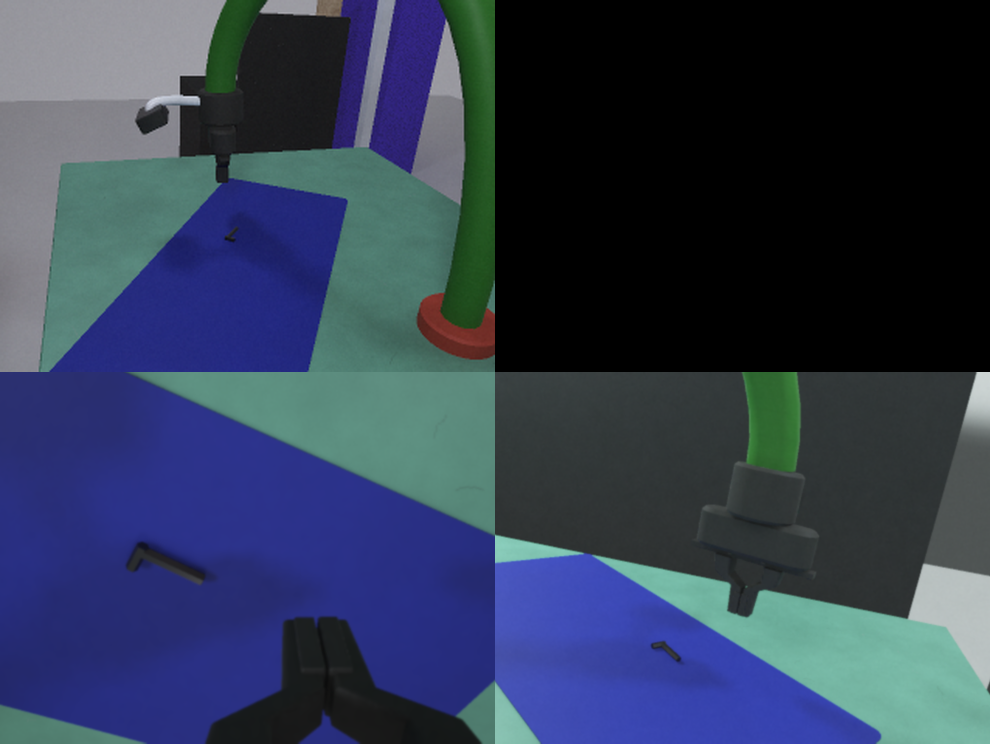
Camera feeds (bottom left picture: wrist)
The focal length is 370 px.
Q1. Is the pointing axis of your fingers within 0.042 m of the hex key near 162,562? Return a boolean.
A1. false

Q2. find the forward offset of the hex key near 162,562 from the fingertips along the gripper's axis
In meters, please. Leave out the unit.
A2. 0.059

